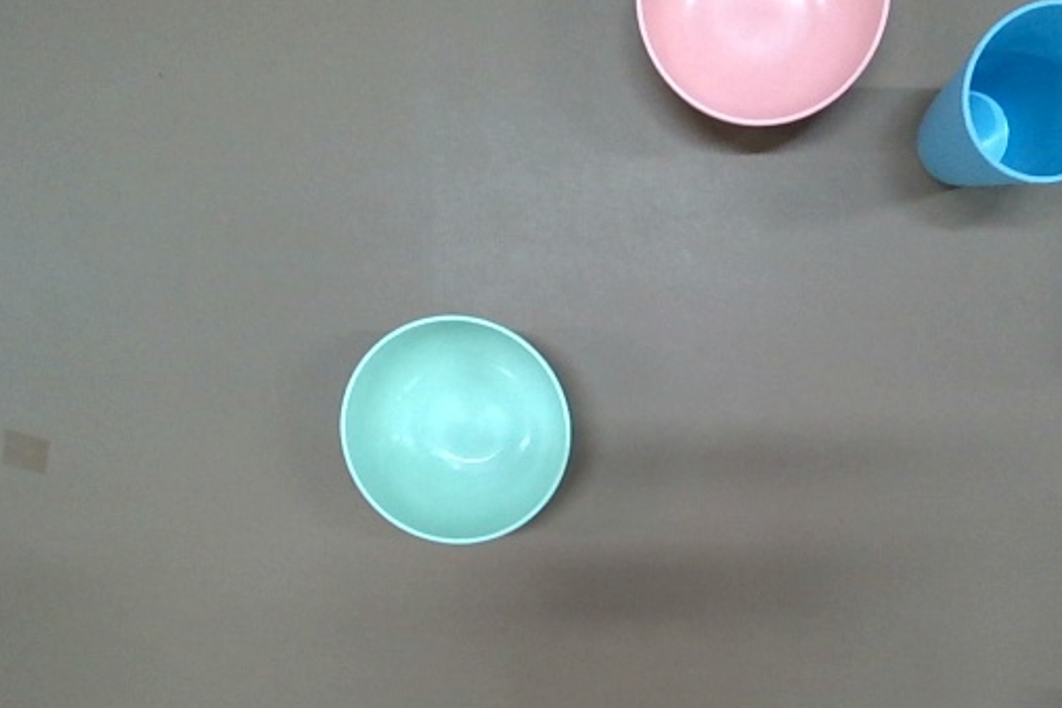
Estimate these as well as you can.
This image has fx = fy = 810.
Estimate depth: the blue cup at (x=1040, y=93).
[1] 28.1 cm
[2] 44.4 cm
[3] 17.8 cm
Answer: [2] 44.4 cm
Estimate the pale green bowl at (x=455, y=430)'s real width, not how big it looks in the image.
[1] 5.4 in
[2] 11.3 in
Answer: [1] 5.4 in
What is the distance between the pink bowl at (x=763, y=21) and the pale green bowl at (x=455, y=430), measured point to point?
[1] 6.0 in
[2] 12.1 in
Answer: [2] 12.1 in
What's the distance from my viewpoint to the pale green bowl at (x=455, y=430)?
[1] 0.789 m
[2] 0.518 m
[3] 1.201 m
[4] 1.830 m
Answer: [2] 0.518 m
